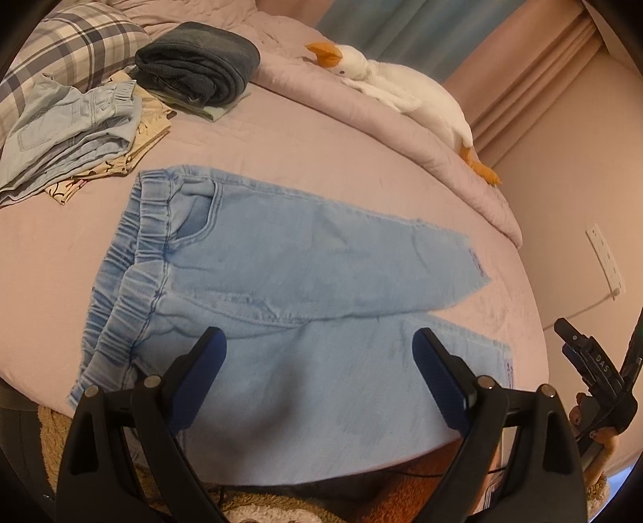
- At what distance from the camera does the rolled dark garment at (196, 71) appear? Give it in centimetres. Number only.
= 26.0
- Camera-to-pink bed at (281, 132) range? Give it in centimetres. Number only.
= 40.1
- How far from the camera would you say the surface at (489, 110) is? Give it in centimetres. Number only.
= 109.8
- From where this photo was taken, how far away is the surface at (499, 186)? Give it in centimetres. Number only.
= 135.7
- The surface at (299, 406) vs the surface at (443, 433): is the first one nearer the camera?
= Yes
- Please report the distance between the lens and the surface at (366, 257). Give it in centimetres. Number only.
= 31.1
